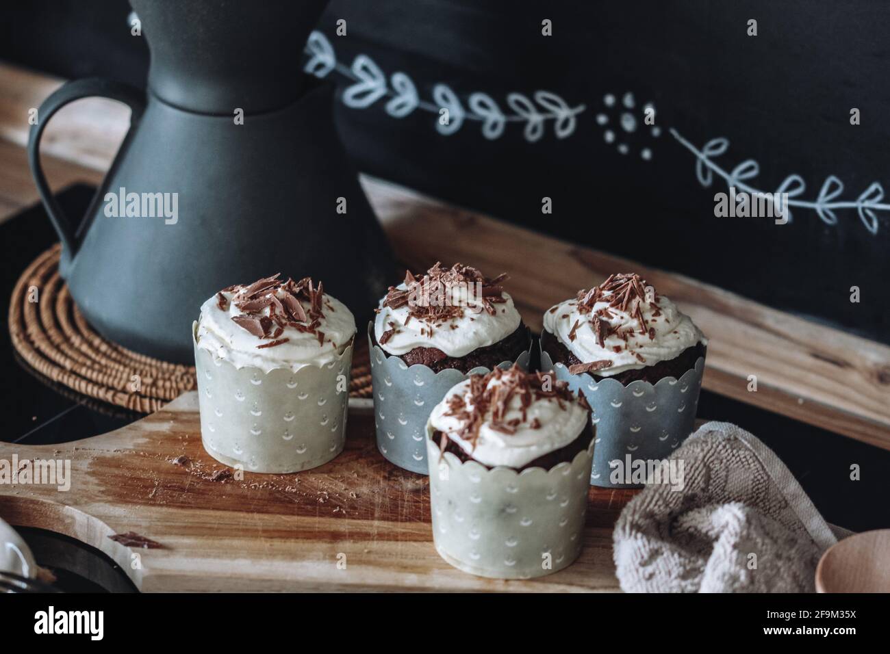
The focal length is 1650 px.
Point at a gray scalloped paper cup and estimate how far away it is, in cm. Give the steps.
Location: (507, 514)
Edge pixels: (430, 509), (582, 520)
Span in the image = sqrt((582 - 430)^2 + (520 - 509)^2) = 152 px
Physical span ≈ 6.0 cm
Depth = focal length * physical span / span in the image = 1650 * 6.0 / 152 = 65.1 cm
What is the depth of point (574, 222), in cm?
94.9
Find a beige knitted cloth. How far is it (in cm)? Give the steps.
Location: (721, 524)
Edge pixels: (613, 540), (818, 512)
Span in the image = sqrt((818 - 613)^2 + (540 - 512)^2) = 207 px
Physical span ≈ 8.5 cm
Depth = focal length * physical span / span in the image = 1650 * 8.5 / 207 = 67.8 cm
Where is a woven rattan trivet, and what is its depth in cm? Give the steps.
Location: (100, 356)
Edge pixels: (9, 321), (370, 396)
Span in the image = sqrt((370 - 9)^2 + (396 - 321)^2) = 369 px
Physical span ≈ 18.4 cm
Depth = focal length * physical span / span in the image = 1650 * 18.4 / 369 = 82.3 cm
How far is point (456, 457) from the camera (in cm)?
64.8
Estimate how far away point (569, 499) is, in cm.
65.9
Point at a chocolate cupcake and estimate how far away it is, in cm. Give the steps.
Location: (510, 474)
Edge pixels: (504, 577), (513, 366)
Span in the image = sqrt((513 - 504)^2 + (577 - 366)^2) = 211 px
Physical span ≈ 8.4 cm
Depth = focal length * physical span / span in the image = 1650 * 8.4 / 211 = 65.7 cm
